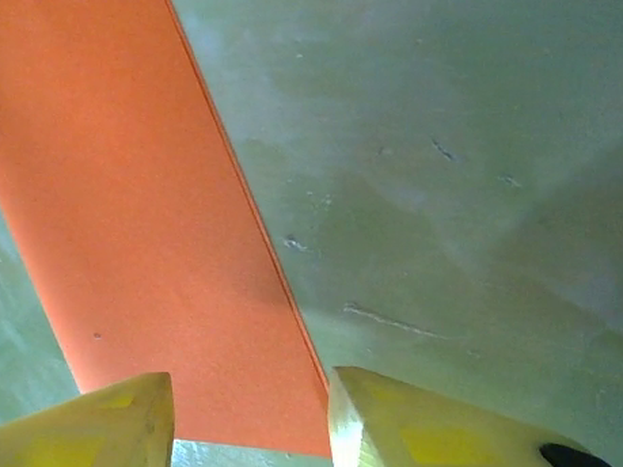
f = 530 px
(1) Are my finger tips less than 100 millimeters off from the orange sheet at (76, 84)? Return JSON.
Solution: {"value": true}
